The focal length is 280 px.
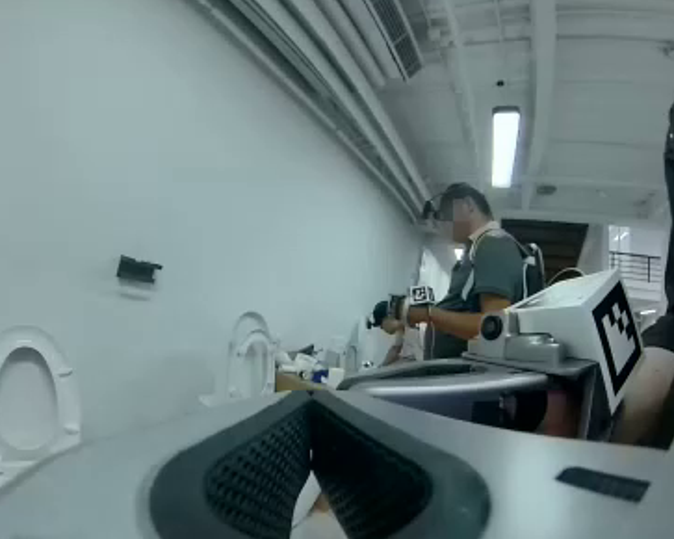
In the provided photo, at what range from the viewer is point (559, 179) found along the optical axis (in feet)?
8.035

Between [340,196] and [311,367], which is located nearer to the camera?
[311,367]

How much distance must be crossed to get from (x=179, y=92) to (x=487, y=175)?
10.035ft

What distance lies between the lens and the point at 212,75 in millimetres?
1268

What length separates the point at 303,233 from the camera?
2132 mm

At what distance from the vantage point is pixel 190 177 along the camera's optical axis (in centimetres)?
127.8

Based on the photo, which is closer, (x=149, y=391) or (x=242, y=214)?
(x=149, y=391)

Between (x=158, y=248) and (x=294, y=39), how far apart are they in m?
1.404

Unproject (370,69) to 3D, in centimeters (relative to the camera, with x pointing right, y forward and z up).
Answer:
(25.0, 162.4, 132.9)

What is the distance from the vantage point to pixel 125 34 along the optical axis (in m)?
0.822

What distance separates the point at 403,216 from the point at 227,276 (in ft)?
10.396

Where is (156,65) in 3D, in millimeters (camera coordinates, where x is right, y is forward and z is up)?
(-855, 996, 990)

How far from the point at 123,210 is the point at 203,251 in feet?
1.560

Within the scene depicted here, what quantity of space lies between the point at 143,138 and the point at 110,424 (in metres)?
1.389

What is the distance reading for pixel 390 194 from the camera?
11.882 ft

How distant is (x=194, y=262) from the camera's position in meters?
1.361

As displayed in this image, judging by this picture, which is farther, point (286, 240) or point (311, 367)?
point (286, 240)

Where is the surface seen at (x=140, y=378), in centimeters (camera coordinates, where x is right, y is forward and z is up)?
(-95.6, 114.4, -55.4)

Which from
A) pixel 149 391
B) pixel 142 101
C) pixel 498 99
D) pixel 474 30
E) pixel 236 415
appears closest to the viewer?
pixel 236 415

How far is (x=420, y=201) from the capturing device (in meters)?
3.571

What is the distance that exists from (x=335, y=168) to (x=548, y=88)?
1.784 metres

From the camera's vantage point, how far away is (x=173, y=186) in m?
1.207

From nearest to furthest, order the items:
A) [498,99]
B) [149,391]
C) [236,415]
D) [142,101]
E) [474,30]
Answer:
[236,415], [142,101], [149,391], [474,30], [498,99]
